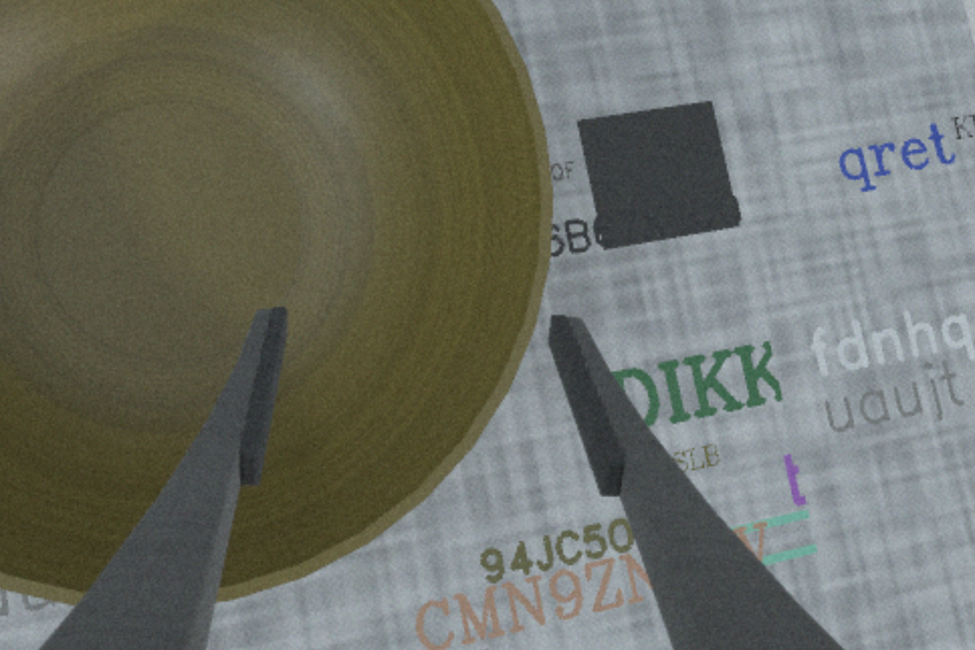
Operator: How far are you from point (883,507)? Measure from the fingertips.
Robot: 9.3 inches
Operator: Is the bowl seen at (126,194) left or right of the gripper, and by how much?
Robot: 3.1 inches left
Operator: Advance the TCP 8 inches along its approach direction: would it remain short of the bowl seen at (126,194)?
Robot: no
